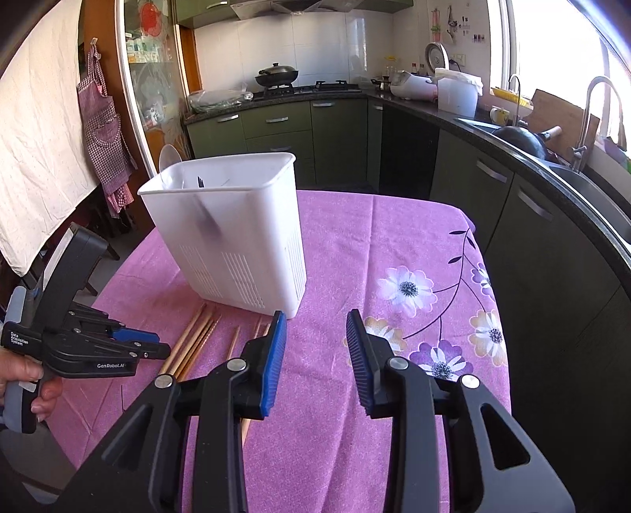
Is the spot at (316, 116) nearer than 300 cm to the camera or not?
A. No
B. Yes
B. Yes
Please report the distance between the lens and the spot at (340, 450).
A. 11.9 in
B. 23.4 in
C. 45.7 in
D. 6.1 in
D. 6.1 in
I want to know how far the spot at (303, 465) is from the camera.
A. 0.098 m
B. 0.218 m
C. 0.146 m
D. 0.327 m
C. 0.146 m
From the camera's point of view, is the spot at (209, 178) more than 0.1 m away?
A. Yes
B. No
A. Yes
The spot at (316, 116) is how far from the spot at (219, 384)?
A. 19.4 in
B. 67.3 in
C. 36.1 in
B. 67.3 in
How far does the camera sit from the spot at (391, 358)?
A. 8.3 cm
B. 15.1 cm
A. 8.3 cm
